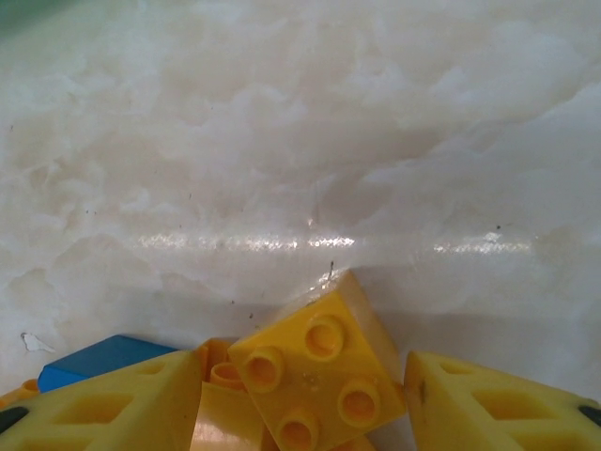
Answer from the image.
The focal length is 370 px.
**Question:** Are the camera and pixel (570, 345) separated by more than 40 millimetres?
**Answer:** Yes.

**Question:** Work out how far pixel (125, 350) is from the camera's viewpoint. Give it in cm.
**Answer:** The camera is 12.8 centimetres from pixel (125, 350).

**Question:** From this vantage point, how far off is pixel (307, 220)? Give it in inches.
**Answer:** I'd estimate 4.9 inches.

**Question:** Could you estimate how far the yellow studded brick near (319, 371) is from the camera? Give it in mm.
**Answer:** I'd say 91 millimetres.

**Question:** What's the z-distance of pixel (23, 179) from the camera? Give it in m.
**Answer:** 0.148 metres.

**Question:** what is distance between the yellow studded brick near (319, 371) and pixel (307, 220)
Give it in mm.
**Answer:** ~50 millimetres

